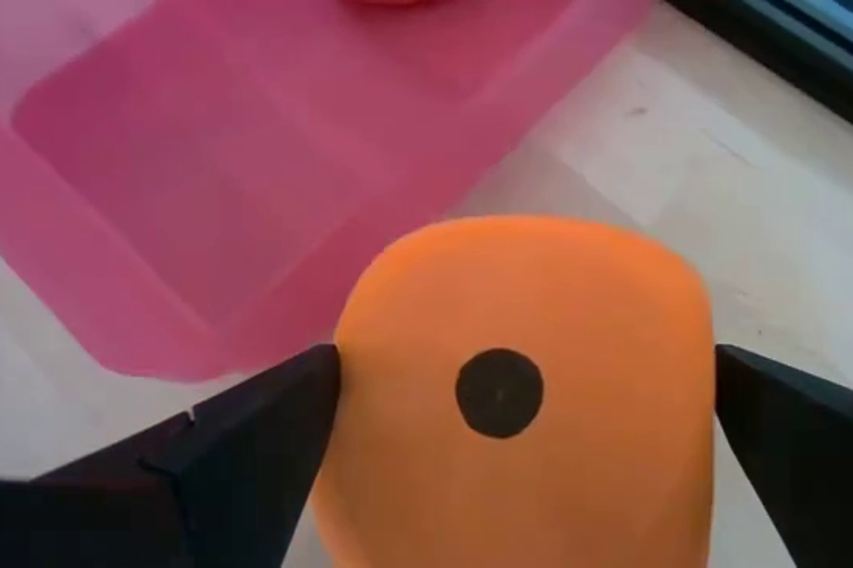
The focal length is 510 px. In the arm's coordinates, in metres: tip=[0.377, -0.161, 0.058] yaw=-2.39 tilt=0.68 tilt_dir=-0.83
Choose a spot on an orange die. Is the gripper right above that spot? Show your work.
Orange die: pixel (525, 379)
Going straight down, the gripper lands at: (528, 375)
Error right in the image ≈ -0.001 m
Error up in the image ≈ -0.001 m
Image right, in the arm's axes = (cos(yaw), sin(yaw)) = (cos(-2.39), sin(-2.39)) = (-0.731, -0.683)
Image up, in the arm's axes = (-sin(yaw), cos(yaw)) = (0.683, -0.731)
Move = error right * image right + error up * image up = -0.001 * (-0.731, -0.683) + (-0.001) * (0.683, -0.731) = (0.000, 0.001) m
New position = tip + move = (0.377, -0.161) + (0.000, 0.001) = (0.377, -0.160) m
Length of the move = sqrt(0.000^2 + 0.001^2) = 0.001 m
Lined up (within 0.02 m)? 0.001 < 0.02, so yes
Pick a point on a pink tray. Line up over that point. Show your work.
Pink tray: pixel (281, 175)
Going straight down, the gripper lands at: (528, 375)
Error right in the image ≈ -0.089 m
Error up in the image ≈ 0.087 m
Image right, in the arm's axes = (cos(yaw), sin(yaw)) = (cos(-2.39), sin(-2.39)) = (-0.731, -0.683)
Image up, in the arm's axes = (-sin(yaw), cos(yaw)) = (0.683, -0.731)
Move = error right * image right + error up * image up = -0.089 * (-0.731, -0.683) + 0.087 * (0.683, -0.731) = (0.124, -0.003) m
New position = tip + move = (0.377, -0.161) + (0.124, -0.003) = (0.501, -0.164) m
Length of the move = sqrt(0.124^2 + (-0.003)^2) = 0.124 m
Lined up already (within 0.02 m)? 0.124 >= 0.02, so no
